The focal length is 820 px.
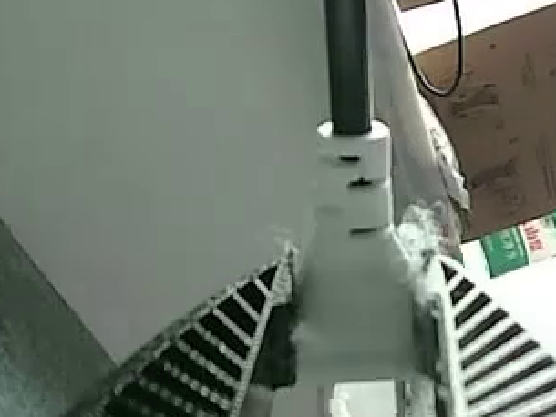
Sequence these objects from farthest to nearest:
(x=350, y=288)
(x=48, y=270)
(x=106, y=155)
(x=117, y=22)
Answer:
(x=48, y=270)
(x=106, y=155)
(x=117, y=22)
(x=350, y=288)

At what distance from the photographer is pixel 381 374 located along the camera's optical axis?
0.126 m

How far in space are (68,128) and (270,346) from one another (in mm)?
400

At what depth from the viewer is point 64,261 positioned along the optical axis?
551 millimetres

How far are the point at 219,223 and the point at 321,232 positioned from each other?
1.441ft

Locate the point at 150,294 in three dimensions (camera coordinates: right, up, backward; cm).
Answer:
(-8.7, -5.9, -58.3)

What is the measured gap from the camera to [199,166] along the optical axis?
20.64 inches

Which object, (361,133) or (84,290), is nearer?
(361,133)

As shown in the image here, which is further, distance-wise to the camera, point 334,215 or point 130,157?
point 130,157

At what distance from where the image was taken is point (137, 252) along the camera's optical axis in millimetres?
558

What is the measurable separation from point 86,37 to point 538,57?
481mm

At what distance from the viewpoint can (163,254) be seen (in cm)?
56.3

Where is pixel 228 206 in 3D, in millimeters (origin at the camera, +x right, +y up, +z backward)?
(-32, 1, -548)

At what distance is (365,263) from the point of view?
0.393 feet

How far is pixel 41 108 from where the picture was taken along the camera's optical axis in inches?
18.90

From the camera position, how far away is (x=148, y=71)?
0.477 metres

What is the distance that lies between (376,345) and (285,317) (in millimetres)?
15
